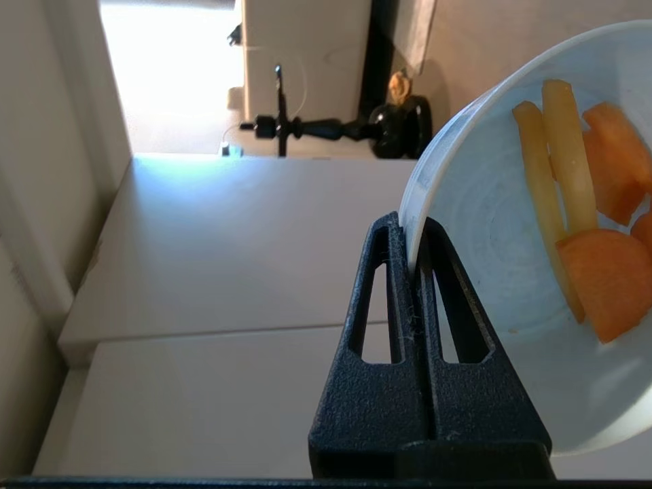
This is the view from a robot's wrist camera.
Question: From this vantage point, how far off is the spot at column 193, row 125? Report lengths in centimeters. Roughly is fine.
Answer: Around 204 centimeters.

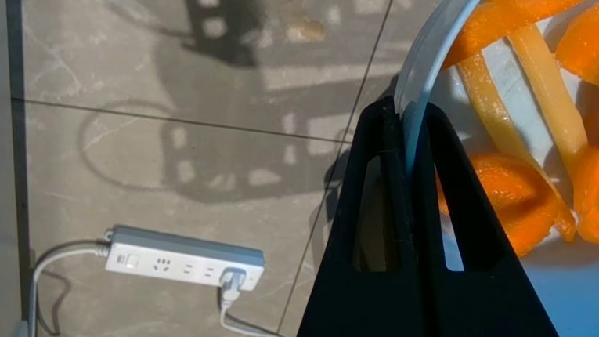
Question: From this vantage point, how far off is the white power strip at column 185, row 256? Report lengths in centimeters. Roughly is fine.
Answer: Around 72 centimeters.

